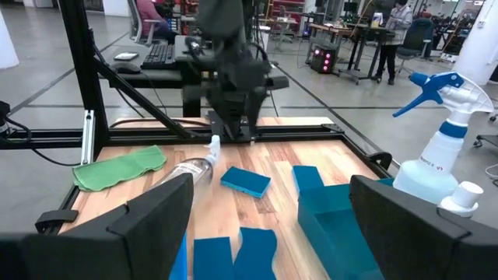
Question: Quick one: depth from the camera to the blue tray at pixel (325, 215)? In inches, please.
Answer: 21.3 inches

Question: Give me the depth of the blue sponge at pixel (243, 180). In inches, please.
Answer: 23.9 inches

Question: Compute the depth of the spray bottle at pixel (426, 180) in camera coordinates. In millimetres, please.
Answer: 411 millimetres

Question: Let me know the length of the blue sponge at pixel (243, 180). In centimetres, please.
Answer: 10.9 centimetres

